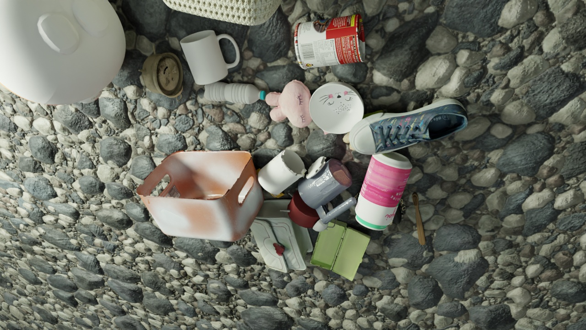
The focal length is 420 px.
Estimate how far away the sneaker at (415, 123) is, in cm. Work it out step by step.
Edge pixels: (348, 140), (466, 114)
Real size parallel to the image plane: about 24.0 cm
Apparent size = sqrt((466 - 348)^2 + (140 - 114)^2) = 121 px
Distance from the camera = focal length * real size / apparent size = 420 * 24.0 / 121 = 83.3 cm
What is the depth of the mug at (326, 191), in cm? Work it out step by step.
Edge pixels: (306, 205), (348, 170)
Real size parallel to the image plane: about 12.9 cm
Apparent size = sqrt((348 - 306)^2 + (205 - 170)^2) = 55 px
Distance from the camera = focal length * real size / apparent size = 420 * 12.9 / 55 = 98.5 cm
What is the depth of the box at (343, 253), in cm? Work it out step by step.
Edge pixels: (316, 238), (362, 258)
Real size parallel to the image plane: about 13.6 cm
Apparent size = sqrt((362 - 316)^2 + (258 - 238)^2) = 50 px
Distance from the camera = focal length * real size / apparent size = 420 * 13.6 / 50 = 114.2 cm
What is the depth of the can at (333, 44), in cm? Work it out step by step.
Edge pixels: (294, 46), (364, 37)
Real size parallel to the image plane: about 13.3 cm
Apparent size = sqrt((364 - 294)^2 + (46 - 37)^2) = 71 px
Distance from the camera = focal length * real size / apparent size = 420 * 13.3 / 71 = 78.7 cm
